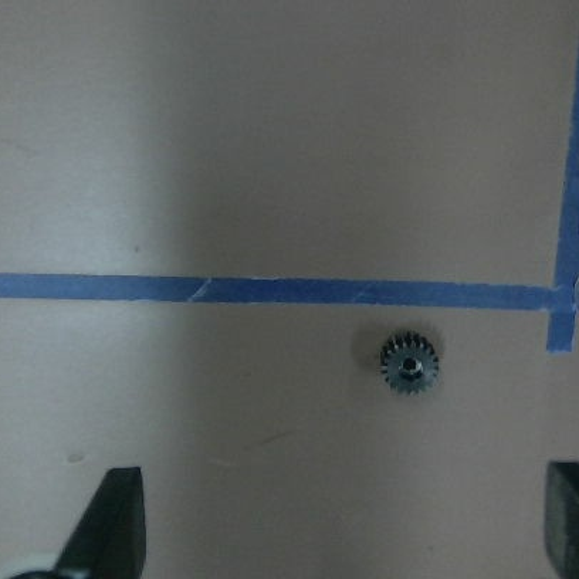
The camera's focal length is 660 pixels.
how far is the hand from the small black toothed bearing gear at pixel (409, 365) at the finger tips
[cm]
9.9 cm.
